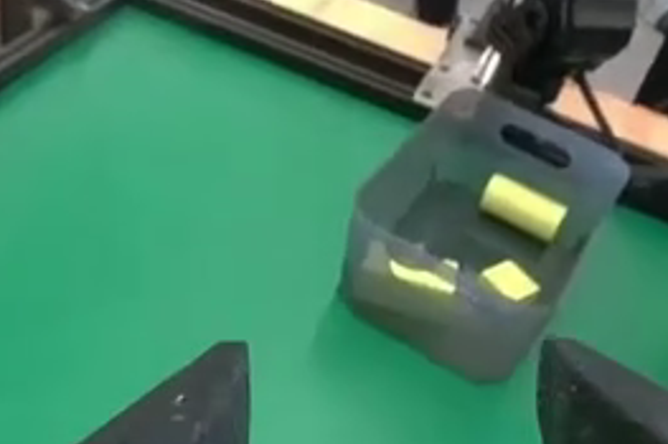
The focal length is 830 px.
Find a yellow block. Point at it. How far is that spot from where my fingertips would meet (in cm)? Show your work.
Where the fingertips would meet: at (395, 380), depth ≈ 11.0 cm
Yellow block: at (511, 201), depth ≈ 61.1 cm
Ahead = object depth - fingertip depth = 61.1 - 11.0 = 50.1 cm
Right of the fingertips ≈ 13.3 cm
Down from the fingertips ≈ -4.5 cm
Distance = √(ahead² + right² + down²) = √(50.1² + 13.3² + (-4.5)²) = 52.0 cm
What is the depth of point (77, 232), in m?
0.537
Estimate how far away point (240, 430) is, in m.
0.093
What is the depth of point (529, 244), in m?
0.612
